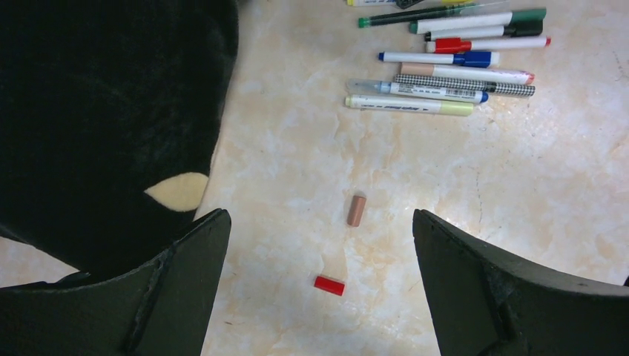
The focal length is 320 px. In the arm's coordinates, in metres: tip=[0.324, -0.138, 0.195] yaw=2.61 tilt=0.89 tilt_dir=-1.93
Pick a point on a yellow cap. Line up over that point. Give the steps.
Yellow cap: at (452, 107)
Where the gripper would land: (356, 198)
Gap right in the picture ≈ 0.092 m
Gap up in the picture ≈ 0.089 m
Picture right, in the arm's axes = (cos(yaw), sin(yaw)) = (cos(2.61), sin(2.61)) = (-0.862, 0.507)
Picture up, in the arm's axes = (-sin(yaw), cos(yaw)) = (-0.507, -0.862)
Move = gap right × picture right + gap up × picture up = 0.092 × (-0.862, 0.507) + 0.089 × (-0.507, -0.862) = (-0.124, -0.030) m
Target = tip + move = (0.324, -0.138) + (-0.124, -0.030) = (0.200, -0.168) m
Length of the move = √((-0.124)² + (-0.030)²) = 0.128 m
Lined up before moving (within 0.02 m)? 0.128 ≥ 0.02, so no
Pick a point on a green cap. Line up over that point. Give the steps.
Green cap: at (518, 15)
Where the gripper would land: (356, 198)
Gap right in the picture ≈ 0.152 m
Gap up in the picture ≈ 0.175 m
Picture right, in the arm's axes = (cos(yaw), sin(yaw)) = (cos(2.61), sin(2.61)) = (-0.862, 0.507)
Picture up, in the arm's axes = (-sin(yaw), cos(yaw)) = (-0.507, -0.862)
Move = gap right × picture right + gap up × picture up = 0.152 × (-0.862, 0.507) + 0.175 × (-0.507, -0.862) = (-0.220, -0.074) m
Target = tip + move = (0.324, -0.138) + (-0.220, -0.074) = (0.104, -0.212) m
Length of the move = √((-0.220)² + (-0.074)²) = 0.232 m
Lined up before moving (within 0.02 m)? 0.232 ≥ 0.02, so no
